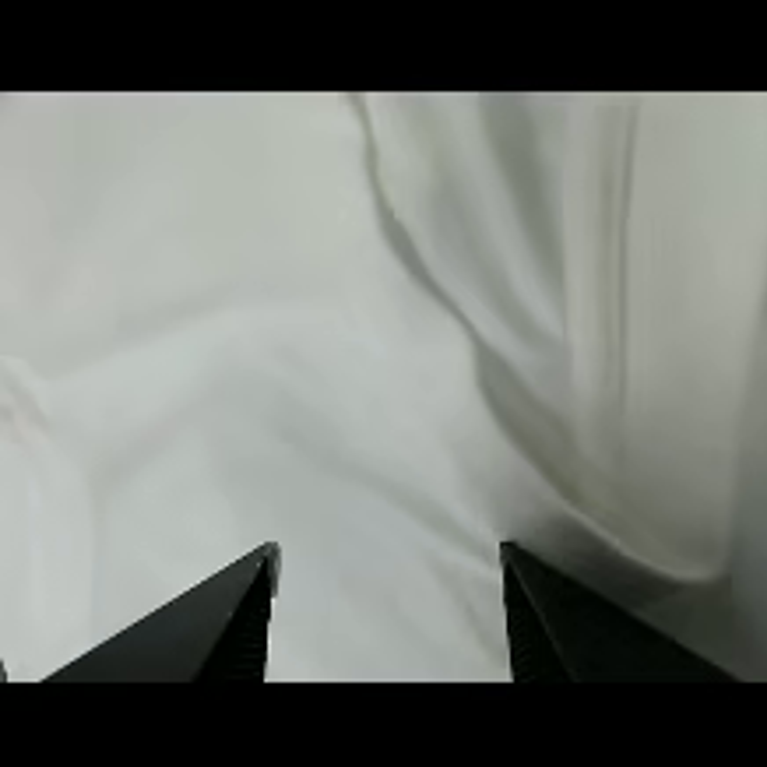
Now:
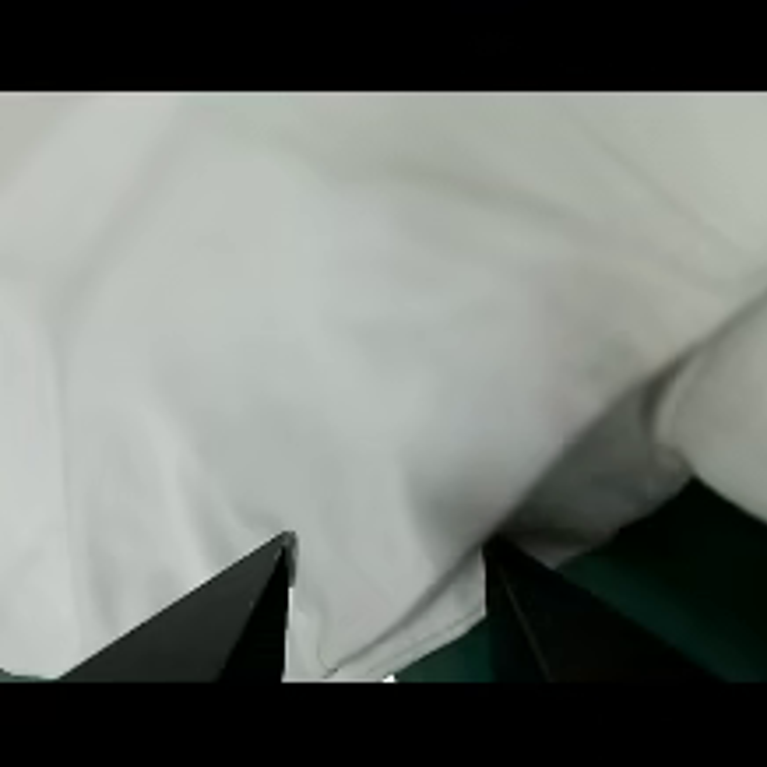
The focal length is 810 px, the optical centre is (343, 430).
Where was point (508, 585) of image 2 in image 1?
on the gripper
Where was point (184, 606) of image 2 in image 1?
on the gripper
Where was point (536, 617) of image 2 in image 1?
on the gripper
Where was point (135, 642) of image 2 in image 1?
on the gripper
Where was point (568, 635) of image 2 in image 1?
on the gripper
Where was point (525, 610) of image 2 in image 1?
on the gripper
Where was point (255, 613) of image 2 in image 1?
on the gripper
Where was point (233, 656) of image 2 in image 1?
on the gripper
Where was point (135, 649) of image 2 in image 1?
on the gripper
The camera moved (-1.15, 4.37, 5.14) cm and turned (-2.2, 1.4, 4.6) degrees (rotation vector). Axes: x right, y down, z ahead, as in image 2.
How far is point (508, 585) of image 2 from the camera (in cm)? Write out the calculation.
Match in image 1: it moves with the camera, so can't triangulate
Estimated depth ≈ 13.9 cm
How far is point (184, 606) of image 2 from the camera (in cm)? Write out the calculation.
Match in image 1: it moves with the camera, so can't triangulate
Estimated depth ≈ 12.9 cm
